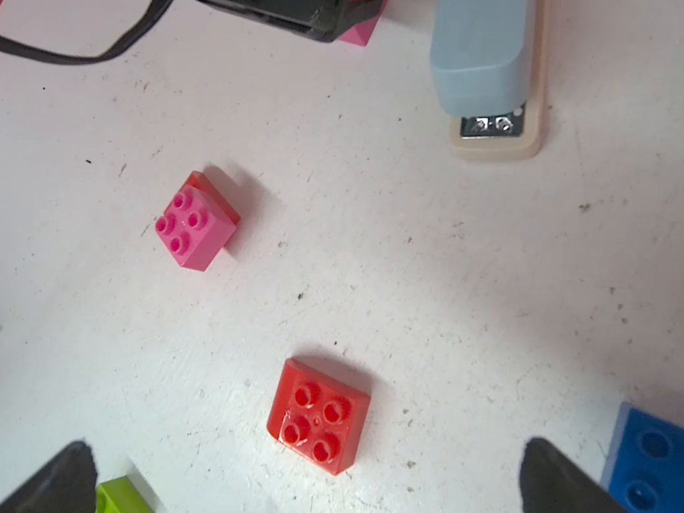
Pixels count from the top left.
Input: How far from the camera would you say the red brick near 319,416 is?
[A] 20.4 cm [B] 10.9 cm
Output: A
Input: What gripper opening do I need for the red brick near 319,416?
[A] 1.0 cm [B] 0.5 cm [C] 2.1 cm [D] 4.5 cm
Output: D
